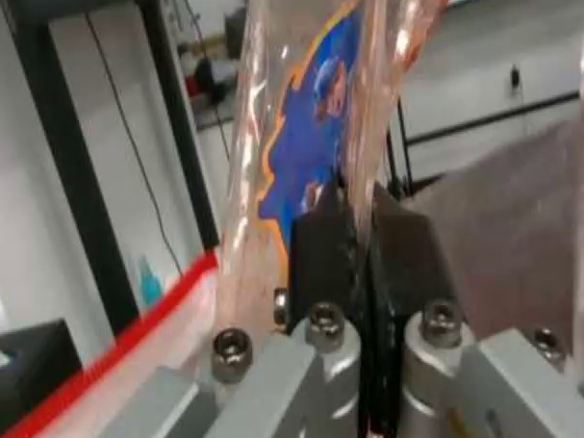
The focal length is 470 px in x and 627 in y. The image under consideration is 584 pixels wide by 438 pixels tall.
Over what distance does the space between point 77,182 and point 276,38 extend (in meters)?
0.735

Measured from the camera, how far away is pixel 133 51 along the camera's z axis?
1.185 m

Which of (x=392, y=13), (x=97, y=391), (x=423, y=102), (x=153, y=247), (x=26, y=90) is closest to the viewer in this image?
(x=392, y=13)

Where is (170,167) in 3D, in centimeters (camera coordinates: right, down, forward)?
(-33.1, -10.7, 130.7)

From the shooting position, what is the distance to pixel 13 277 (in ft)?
2.531

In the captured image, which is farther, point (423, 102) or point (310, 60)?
point (423, 102)

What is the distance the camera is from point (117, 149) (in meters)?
1.066

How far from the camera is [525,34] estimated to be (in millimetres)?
2506

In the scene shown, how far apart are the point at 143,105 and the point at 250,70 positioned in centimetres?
112.6

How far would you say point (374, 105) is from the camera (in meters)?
0.129

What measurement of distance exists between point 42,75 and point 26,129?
4.37 inches

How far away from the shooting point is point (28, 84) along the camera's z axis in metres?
0.834

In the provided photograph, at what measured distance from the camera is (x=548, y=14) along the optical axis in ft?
8.083

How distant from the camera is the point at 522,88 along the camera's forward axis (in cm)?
260.2

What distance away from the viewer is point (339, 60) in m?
0.143

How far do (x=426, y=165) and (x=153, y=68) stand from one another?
1.903 meters

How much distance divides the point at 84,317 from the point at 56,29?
0.415 m

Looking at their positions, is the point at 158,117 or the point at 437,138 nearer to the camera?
the point at 158,117

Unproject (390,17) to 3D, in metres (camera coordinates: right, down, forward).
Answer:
(0.028, -0.043, 0.132)

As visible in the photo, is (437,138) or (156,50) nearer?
(156,50)

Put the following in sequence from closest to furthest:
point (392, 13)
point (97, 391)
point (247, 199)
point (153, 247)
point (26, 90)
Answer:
point (392, 13) < point (247, 199) < point (97, 391) < point (26, 90) < point (153, 247)

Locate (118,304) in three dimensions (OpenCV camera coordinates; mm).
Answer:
(-315, 117, 874)

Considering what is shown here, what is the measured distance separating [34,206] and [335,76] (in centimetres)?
82.1
